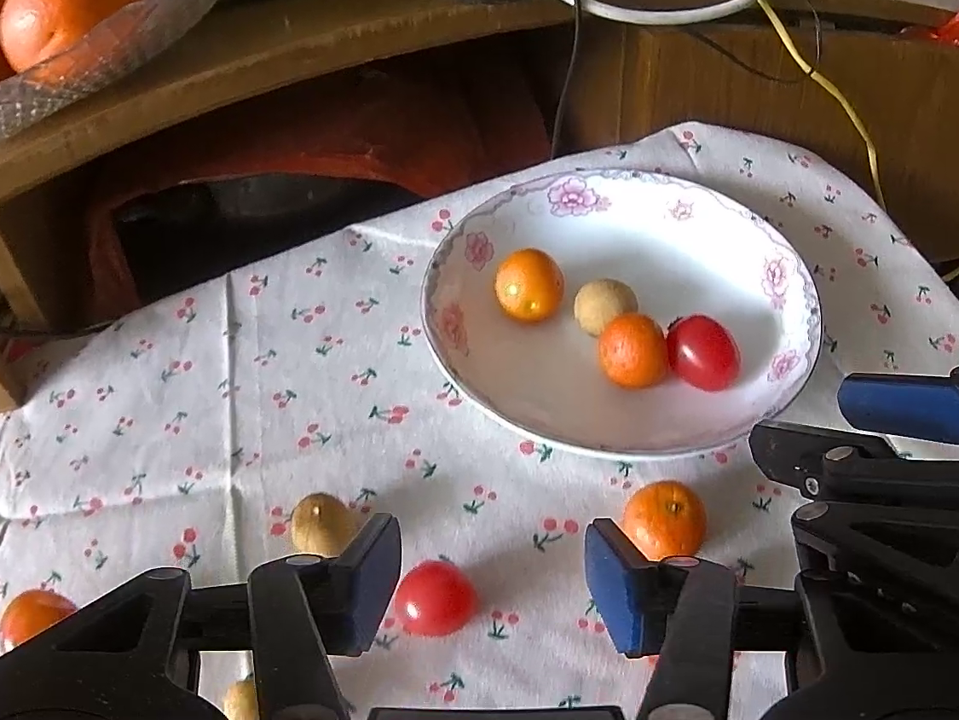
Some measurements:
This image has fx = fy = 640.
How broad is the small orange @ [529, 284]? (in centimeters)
3.2
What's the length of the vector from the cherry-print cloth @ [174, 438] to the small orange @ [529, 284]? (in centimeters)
18.7
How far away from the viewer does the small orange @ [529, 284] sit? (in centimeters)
28.7
